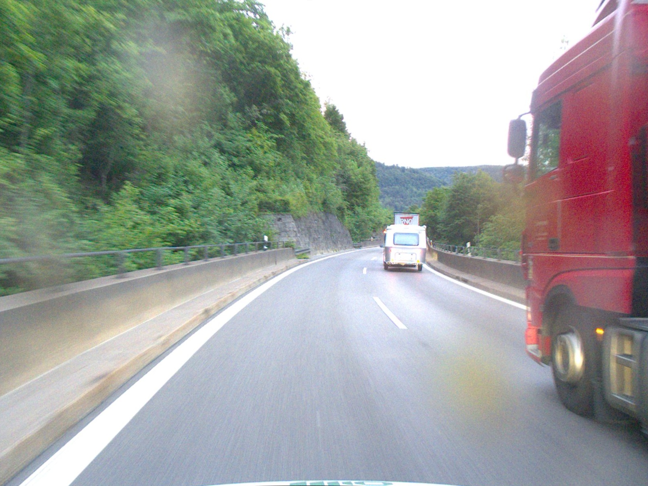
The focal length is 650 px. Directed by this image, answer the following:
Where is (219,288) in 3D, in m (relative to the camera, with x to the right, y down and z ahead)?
(-2.83, 1.18, 17.64)

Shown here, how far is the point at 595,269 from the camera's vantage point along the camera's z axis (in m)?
5.69

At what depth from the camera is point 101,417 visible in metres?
5.51

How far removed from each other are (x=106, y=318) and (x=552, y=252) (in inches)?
214

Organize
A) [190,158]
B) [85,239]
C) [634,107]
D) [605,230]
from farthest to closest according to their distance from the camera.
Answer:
[190,158] → [85,239] → [605,230] → [634,107]

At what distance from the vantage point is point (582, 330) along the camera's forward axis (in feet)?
19.8

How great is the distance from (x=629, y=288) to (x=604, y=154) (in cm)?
116

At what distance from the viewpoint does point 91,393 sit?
5636 mm

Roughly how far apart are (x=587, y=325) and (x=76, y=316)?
5.35 m

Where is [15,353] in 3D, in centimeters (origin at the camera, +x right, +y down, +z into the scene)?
(-271, 93, 569)

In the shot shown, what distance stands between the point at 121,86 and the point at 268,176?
25.0 metres

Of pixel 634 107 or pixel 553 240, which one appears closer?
pixel 634 107

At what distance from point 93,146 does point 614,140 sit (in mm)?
32821

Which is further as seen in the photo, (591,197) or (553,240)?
(553,240)

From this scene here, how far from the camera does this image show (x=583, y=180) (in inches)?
235

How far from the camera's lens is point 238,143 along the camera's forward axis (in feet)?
155

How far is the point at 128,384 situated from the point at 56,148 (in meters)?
23.0

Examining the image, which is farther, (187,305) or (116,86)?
(116,86)

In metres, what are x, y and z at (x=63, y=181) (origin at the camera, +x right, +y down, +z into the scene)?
(-11.63, -2.61, 28.88)

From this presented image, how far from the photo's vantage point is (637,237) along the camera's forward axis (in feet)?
16.5

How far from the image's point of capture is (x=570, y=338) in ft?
20.9

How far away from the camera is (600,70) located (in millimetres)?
5746

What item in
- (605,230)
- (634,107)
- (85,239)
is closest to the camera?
(634,107)
